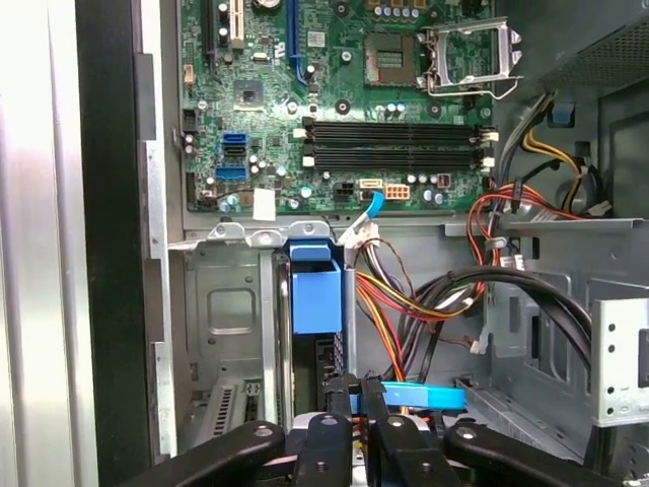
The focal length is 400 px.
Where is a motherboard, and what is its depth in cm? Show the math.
Position in the image: (307, 106)
Opposite edges: (182, 107), (491, 107)
Span in the image = 491 - 182 = 309 px
True span ≈ 24.5 cm
Distance = focal length * true span / span in the image = 400 * 24.5 / 309 = 31.7 cm
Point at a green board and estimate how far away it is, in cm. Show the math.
Position in the image: (244, 93)
Opposite edges: (183, 106), (490, 106)
Span in the image = 490 - 183 = 307 px
True span ≈ 24.4 cm
Distance = focal length * true span / span in the image = 400 * 24.4 / 307 = 31.8 cm
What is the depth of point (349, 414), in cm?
12.5
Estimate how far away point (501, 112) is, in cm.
34.3
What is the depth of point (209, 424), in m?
0.25
